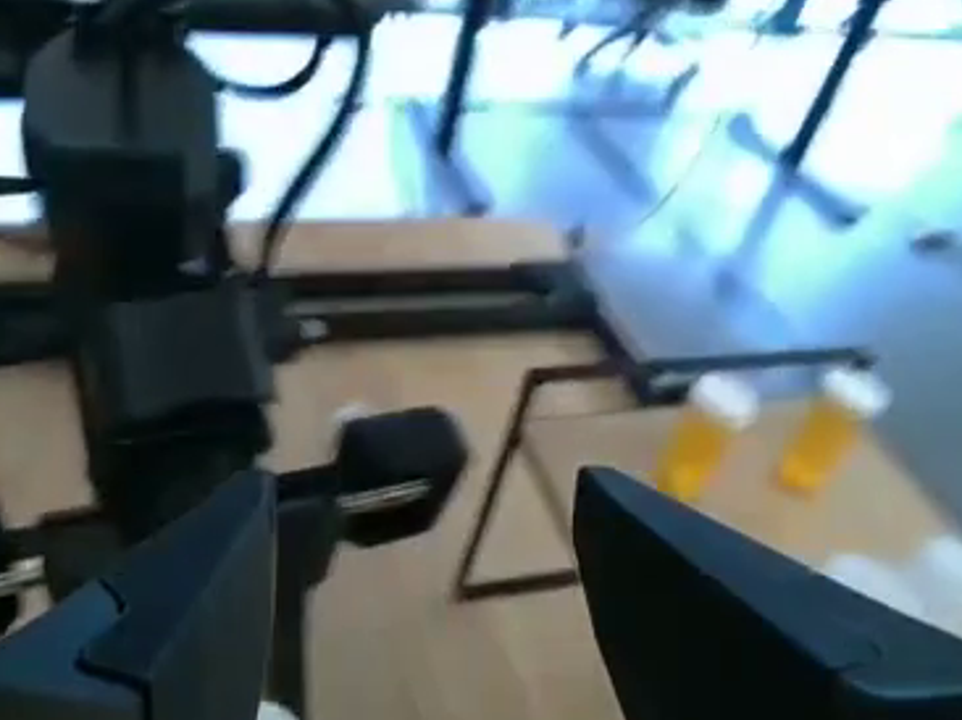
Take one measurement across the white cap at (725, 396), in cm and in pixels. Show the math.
True size ≈ 2.9 cm
Opposite edges: (695, 382), (756, 412)
Apparent size = sqrt((756 - 695)^2 + (412 - 382)^2) = 68 px
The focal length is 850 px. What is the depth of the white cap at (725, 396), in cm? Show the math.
Depth = focal length * true size / apparent size = 850 * 2.9 / 68 = 36.2 cm
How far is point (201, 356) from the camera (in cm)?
26.6
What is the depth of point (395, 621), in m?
0.49
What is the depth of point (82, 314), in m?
0.28
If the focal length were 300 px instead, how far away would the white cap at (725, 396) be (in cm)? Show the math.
Depth = focal length * true size / apparent size = 300 * 2.9 / 68 = 12.8 cm
